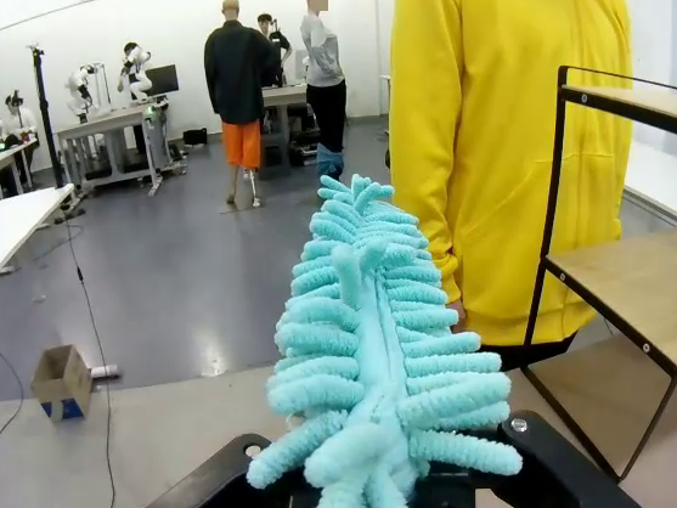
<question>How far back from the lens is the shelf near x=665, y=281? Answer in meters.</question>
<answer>Close to 0.36 meters.</answer>
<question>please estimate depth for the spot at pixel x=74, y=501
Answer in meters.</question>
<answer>1.23 meters.</answer>
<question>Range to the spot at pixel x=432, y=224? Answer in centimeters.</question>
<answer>I'd estimate 64 centimeters.</answer>
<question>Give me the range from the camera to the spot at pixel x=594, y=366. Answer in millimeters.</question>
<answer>I'd estimate 488 millimeters.</answer>
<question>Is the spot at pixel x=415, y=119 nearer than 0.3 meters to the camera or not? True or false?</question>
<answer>false</answer>
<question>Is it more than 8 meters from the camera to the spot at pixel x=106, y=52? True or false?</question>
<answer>false</answer>
